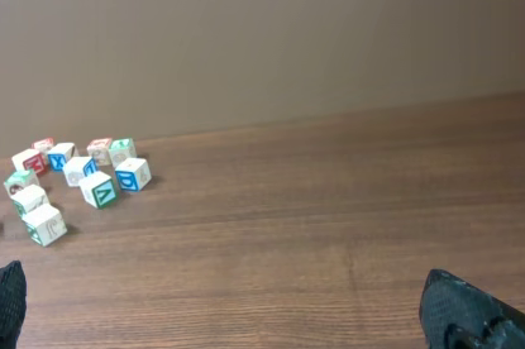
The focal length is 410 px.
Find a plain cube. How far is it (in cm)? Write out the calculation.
Location: (43, 221)
Opposite edges: (36, 209), (54, 239)
Span in the image = √((54 − 36)² + (239 − 209)²) = 35 px
Actual span ≈ 3.9 cm
Distance from the camera = focal length × actual span / span in the image = 410 × 3.9 / 35 = 45.7 cm
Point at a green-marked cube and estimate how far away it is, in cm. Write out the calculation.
Location: (96, 185)
Opposite edges: (91, 174), (106, 205)
Span in the image = √((106 − 91)² + (205 − 174)²) = 34 px
Actual span ≈ 4.1 cm
Distance from the camera = focal length × actual span / span in the image = 410 × 4.1 / 34 = 49.4 cm
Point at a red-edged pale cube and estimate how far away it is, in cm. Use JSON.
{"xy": [27, 159], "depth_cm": 58.6}
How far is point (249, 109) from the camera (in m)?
0.63
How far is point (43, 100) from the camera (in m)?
0.64
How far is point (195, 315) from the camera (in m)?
0.33
